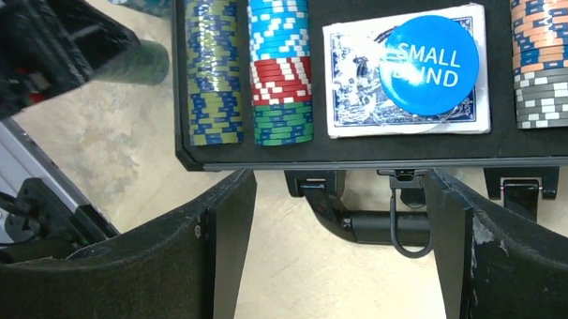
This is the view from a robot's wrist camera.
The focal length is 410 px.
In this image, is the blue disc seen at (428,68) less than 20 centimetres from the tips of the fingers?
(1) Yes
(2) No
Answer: 1
